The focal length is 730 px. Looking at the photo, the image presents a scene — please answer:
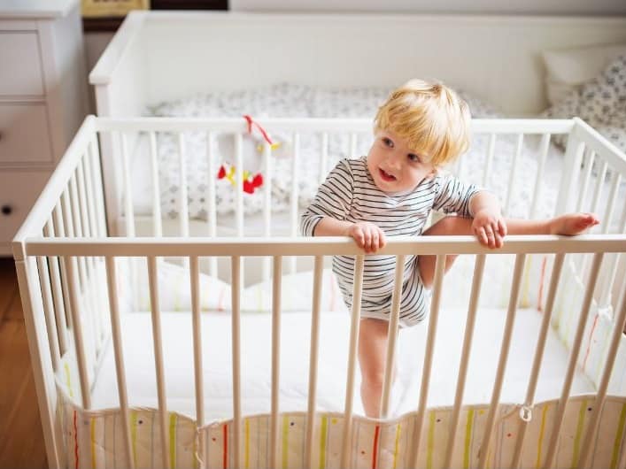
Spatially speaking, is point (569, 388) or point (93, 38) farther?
point (93, 38)

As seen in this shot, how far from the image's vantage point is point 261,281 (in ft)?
6.86

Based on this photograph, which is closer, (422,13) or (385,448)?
(385,448)

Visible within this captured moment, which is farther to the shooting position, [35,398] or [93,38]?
[93,38]

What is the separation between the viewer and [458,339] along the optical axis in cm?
181

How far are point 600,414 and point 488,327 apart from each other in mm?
406

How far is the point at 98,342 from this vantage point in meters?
1.70

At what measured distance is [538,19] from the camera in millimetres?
2616

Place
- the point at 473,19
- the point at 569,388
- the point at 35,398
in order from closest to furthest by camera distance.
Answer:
the point at 569,388
the point at 35,398
the point at 473,19

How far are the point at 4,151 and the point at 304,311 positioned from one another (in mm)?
1037

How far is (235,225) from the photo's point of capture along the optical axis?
195 centimetres

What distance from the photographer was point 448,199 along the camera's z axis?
1.48 m

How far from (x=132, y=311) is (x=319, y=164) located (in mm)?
665

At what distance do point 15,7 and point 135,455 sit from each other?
1.32m

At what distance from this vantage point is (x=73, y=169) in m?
1.48

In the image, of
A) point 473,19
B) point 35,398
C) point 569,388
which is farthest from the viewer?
point 473,19

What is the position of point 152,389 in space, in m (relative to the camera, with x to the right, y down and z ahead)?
(-0.35, 0.34, 1.60)

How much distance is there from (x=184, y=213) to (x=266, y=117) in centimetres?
31

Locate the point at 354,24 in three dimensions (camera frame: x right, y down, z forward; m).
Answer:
(0.15, -0.74, 2.59)

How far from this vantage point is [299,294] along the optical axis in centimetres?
189

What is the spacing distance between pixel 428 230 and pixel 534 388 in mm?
374

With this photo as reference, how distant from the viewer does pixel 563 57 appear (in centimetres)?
261

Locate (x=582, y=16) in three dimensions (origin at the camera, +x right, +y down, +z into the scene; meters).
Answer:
(1.00, -0.81, 2.74)
